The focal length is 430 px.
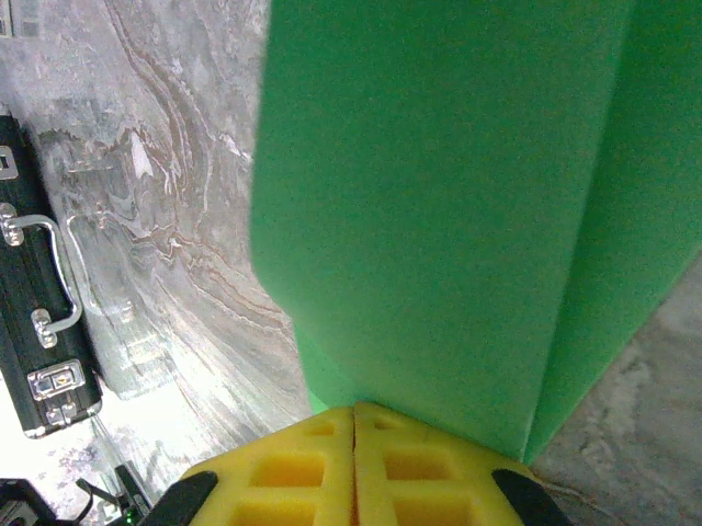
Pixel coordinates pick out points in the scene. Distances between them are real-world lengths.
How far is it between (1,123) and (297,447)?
43.0cm

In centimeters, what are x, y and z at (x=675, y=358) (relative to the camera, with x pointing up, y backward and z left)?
(-1.1, -4.7, -3.6)

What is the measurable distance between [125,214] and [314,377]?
147 millimetres

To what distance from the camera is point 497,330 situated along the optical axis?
0.202ft

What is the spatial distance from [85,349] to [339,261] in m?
0.419

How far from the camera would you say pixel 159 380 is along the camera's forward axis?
0.783 ft

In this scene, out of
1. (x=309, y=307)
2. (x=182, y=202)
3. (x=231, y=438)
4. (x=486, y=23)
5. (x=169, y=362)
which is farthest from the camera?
(x=169, y=362)

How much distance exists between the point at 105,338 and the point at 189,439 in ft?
0.556

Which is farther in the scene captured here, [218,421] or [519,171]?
[218,421]

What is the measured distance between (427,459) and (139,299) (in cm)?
19.9

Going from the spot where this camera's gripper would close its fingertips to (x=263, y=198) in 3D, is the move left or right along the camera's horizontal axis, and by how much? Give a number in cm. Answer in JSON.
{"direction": "left", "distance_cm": 2.2}

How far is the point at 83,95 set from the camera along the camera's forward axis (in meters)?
0.204

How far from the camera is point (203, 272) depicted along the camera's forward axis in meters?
0.146

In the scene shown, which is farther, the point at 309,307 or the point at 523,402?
the point at 309,307

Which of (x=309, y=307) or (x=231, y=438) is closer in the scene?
(x=309, y=307)

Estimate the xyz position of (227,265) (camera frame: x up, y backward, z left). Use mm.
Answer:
(-1, -130, 38)

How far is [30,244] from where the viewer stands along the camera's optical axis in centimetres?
37.1

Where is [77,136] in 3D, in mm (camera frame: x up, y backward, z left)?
(71, -236, 153)

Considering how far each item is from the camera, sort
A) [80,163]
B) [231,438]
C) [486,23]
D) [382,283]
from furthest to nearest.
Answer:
[80,163]
[231,438]
[382,283]
[486,23]

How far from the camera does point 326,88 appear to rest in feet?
0.249

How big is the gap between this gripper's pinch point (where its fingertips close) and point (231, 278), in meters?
0.060

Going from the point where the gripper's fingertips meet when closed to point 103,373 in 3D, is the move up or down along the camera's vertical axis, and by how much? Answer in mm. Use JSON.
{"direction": "down", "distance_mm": 72}

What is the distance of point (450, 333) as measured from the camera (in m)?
0.068

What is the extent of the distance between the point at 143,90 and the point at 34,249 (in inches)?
12.30

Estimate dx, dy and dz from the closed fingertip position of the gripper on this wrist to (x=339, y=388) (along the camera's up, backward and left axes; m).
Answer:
(0.007, -0.003, 0.004)

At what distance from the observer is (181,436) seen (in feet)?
0.773

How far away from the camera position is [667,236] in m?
0.044
